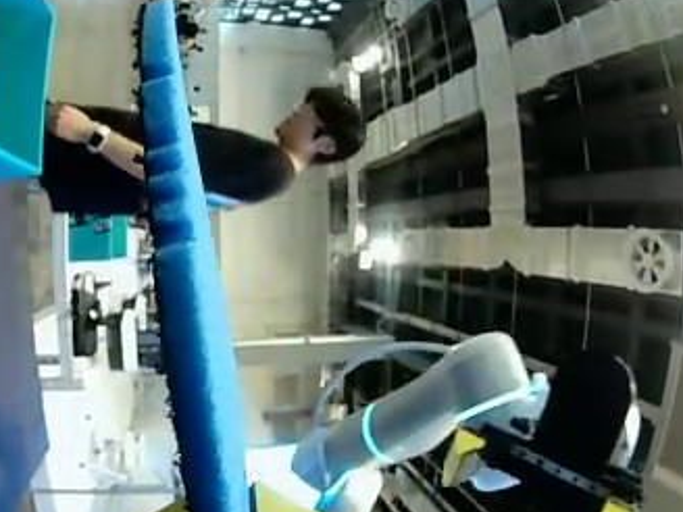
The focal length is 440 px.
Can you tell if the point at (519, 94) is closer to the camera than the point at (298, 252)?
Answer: Yes.
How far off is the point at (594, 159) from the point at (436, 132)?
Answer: Approx. 2.79 metres.
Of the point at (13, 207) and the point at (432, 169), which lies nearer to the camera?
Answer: The point at (13, 207).
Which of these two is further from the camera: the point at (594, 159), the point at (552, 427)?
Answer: The point at (594, 159).
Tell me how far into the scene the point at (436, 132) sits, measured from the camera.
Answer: Approx. 6.74 metres.
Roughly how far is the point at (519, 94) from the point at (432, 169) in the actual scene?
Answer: Approx. 2.00 metres.
